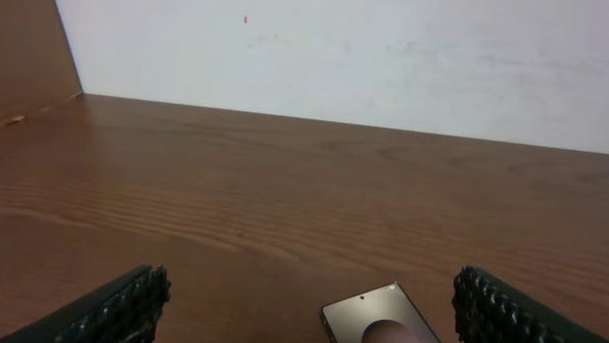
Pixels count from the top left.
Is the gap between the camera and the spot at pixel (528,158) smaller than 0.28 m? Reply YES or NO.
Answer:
NO.
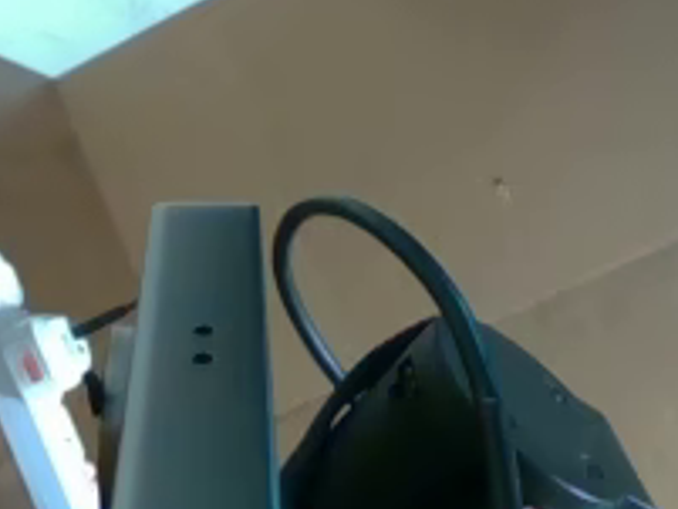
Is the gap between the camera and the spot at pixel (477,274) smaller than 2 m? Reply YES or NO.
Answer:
YES.
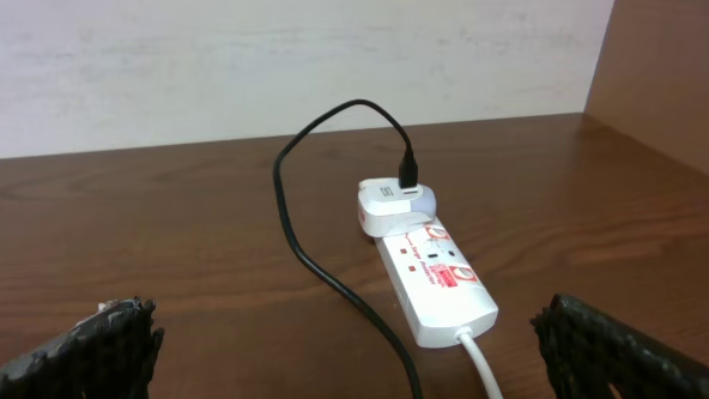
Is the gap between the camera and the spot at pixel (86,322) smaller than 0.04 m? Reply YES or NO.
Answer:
NO.
